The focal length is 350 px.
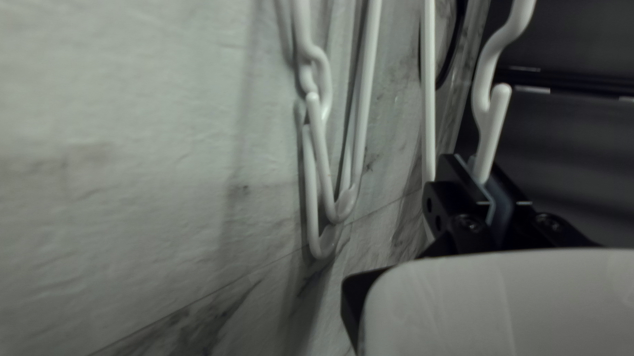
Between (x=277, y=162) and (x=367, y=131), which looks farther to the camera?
(x=367, y=131)

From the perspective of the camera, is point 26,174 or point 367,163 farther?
point 367,163

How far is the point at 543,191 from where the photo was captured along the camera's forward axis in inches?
27.86

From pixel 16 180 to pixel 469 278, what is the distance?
92 mm

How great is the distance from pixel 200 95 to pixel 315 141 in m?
0.07

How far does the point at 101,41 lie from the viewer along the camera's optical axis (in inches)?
3.01

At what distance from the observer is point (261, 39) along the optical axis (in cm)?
12.4

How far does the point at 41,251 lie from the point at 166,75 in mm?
50

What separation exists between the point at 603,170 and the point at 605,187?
34 millimetres

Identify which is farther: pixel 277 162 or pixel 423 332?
pixel 277 162

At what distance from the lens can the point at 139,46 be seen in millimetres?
84

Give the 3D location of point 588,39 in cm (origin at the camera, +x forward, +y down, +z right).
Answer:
(62.8, -25.6, 48.5)

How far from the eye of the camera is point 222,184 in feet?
0.41

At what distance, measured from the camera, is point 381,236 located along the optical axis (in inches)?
14.02

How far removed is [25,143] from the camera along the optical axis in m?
0.07

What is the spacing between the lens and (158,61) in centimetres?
9.0

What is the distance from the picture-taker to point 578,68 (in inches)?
25.16

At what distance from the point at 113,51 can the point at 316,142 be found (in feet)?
0.32

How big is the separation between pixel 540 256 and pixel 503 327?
0.93 inches

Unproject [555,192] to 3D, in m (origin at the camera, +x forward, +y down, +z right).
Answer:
(0.698, 0.020, 0.473)

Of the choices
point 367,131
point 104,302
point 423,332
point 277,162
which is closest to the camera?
point 423,332

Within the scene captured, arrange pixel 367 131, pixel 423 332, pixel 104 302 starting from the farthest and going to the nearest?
pixel 367 131
pixel 104 302
pixel 423 332

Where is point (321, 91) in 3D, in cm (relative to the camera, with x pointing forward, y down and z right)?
(16.3, -4.2, 0.1)
